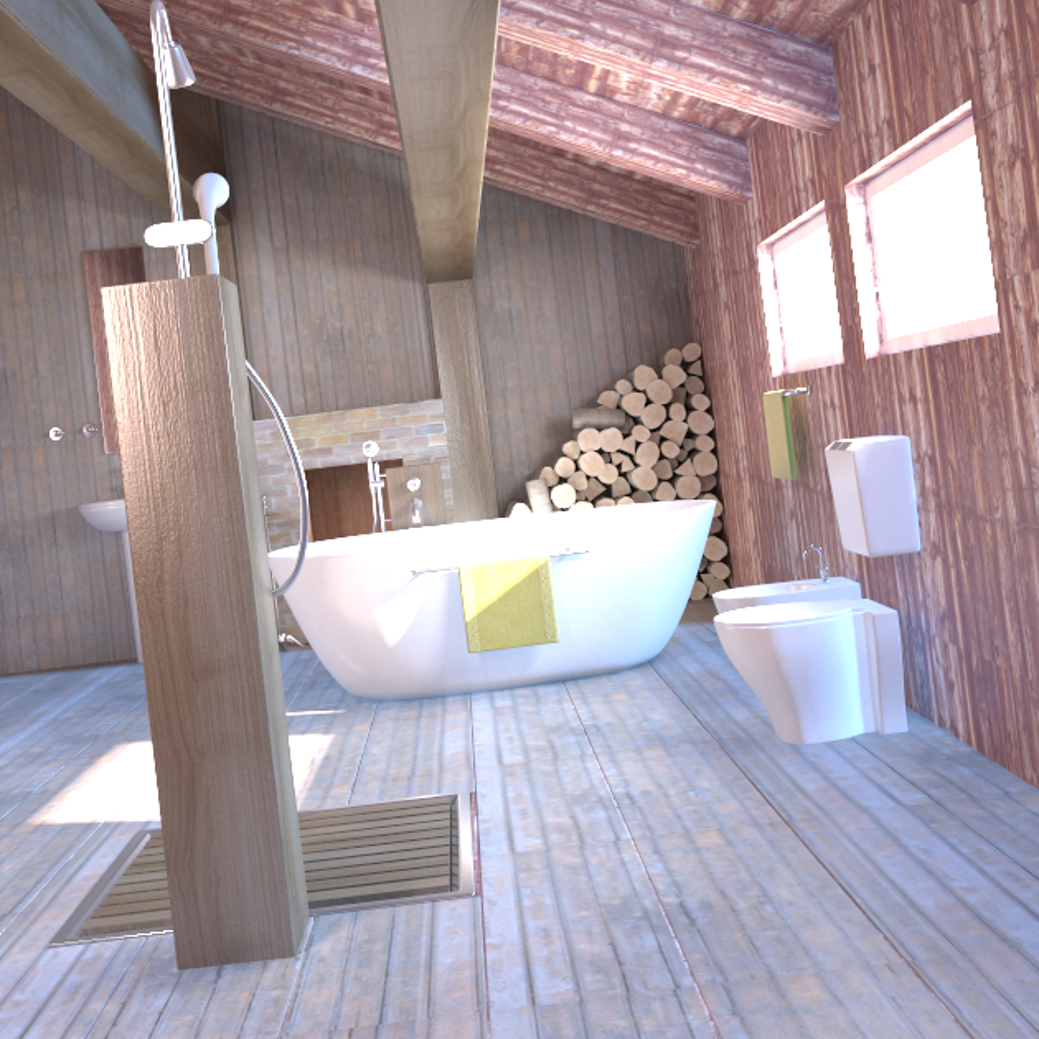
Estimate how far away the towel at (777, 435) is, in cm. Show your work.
Endpoints: (778, 390), (782, 479)
Real span ≈ 36.4 cm
Span in the image = √((782 - 778)² + (479 - 390)²) = 89 px
Focal length ≈ 1460 px
Distance from the camera = focal length × real span / span in the image = 1460 × 36.4 / 89 = 597.1 cm
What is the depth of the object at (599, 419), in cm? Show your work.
Endpoints: (571, 418), (627, 418)
Real span ≈ 31.3 cm
Span in the image = 627 - 571 = 56 px
Distance from the camera = focal length × real span / span in the image = 1460 × 31.3 / 56 = 816.0 cm
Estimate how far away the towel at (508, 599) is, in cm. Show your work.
Endpoints: (464, 609), (553, 599)
Real span ≈ 36.3 cm
Span in the image = √((553 - 464)² + (609 - 599)²) = 90 px
Distance from the camera = focal length × real span / span in the image = 1460 × 36.3 / 90 = 588.9 cm
